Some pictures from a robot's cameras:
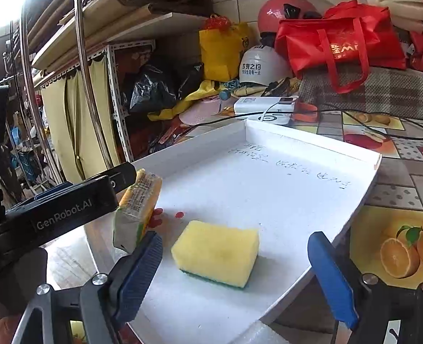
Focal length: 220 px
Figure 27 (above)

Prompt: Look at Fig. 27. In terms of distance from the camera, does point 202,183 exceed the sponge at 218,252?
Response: Yes.

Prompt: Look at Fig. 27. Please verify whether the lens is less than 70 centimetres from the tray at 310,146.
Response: Yes.

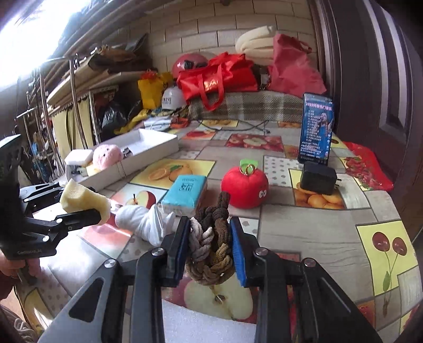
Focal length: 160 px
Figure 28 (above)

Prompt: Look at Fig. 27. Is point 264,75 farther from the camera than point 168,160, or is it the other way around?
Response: Point 264,75.

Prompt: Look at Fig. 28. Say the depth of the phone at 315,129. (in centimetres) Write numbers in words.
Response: Twenty-eight centimetres.

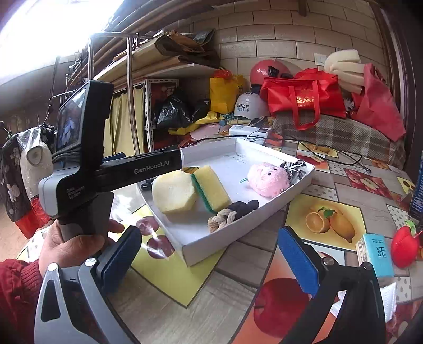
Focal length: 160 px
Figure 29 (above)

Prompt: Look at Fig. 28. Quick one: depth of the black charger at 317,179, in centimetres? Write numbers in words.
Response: Twenty-three centimetres.

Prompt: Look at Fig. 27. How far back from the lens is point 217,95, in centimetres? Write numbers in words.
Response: Eighty-four centimetres.

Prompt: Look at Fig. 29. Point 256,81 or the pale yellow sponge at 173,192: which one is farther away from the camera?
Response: Point 256,81.

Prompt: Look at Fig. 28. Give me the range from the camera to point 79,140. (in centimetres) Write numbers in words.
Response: One hundred eight centimetres.

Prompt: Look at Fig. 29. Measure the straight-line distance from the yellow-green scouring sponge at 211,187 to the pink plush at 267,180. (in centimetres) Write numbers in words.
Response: Ten centimetres.

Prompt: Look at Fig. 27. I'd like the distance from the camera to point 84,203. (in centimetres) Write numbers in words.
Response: Eleven centimetres.

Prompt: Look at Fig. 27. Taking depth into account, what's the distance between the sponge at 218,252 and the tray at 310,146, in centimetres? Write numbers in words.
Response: Twenty-two centimetres.

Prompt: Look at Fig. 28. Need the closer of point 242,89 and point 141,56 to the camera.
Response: Point 242,89.

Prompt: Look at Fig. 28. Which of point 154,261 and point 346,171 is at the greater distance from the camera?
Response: Point 346,171.

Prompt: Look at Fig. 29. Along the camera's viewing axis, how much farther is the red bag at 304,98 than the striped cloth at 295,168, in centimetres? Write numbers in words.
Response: Twenty-seven centimetres.

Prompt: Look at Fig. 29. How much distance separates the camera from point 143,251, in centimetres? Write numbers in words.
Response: Eighteen centimetres.

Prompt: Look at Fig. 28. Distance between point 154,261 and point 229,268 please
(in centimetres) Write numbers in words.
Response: Five centimetres.

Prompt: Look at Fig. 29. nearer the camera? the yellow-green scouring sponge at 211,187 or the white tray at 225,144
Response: The yellow-green scouring sponge.

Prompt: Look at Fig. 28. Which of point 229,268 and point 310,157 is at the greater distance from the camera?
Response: Point 310,157.

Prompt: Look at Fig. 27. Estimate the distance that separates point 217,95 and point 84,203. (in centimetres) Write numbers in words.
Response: Eighty centimetres.

